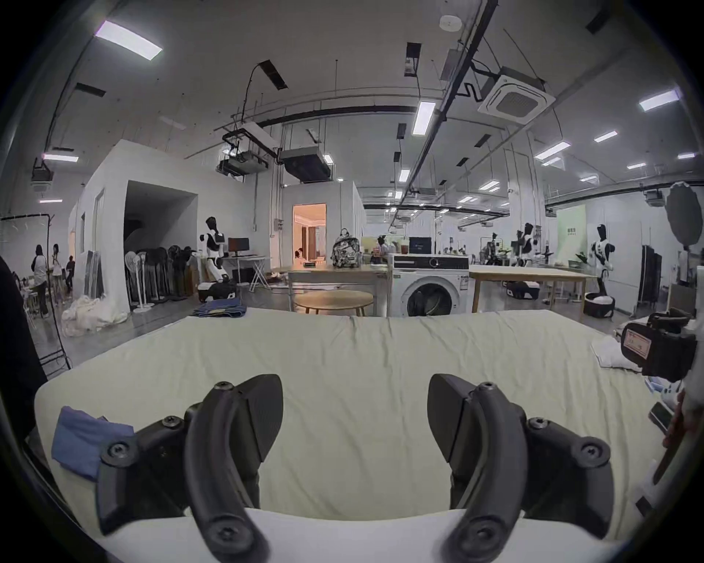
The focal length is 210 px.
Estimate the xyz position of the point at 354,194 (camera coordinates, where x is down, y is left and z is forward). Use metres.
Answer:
(-2.898, -0.059, 6.482)

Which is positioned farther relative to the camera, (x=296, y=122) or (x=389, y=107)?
(x=296, y=122)

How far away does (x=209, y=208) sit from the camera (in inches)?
166.24

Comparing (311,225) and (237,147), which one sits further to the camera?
(311,225)

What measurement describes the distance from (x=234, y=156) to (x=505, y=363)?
640.9 cm

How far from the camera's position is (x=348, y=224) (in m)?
6.32

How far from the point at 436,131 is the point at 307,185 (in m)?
4.26

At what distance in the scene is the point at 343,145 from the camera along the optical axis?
7.07 meters

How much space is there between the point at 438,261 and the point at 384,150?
7.98m

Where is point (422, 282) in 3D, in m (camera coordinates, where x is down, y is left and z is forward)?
(0.005, -0.501, 1.444)

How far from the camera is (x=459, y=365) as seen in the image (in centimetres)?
50.5

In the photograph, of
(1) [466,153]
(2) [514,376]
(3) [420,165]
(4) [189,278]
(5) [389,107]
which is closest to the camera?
(2) [514,376]

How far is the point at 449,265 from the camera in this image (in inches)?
55.14

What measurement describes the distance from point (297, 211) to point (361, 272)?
19.898 feet

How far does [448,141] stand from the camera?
20.501 ft

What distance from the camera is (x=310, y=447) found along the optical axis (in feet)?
0.88

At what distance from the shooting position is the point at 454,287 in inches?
56.09

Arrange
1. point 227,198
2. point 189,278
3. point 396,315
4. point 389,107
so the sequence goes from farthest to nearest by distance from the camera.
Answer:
point 227,198, point 189,278, point 389,107, point 396,315

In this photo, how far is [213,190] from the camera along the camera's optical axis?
14.042 feet

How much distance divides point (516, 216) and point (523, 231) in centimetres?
54.3

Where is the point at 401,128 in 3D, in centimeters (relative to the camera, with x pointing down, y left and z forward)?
(-537.8, -171.1, 588.0)

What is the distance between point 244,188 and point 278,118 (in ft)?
9.52

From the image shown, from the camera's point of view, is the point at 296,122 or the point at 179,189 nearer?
the point at 179,189
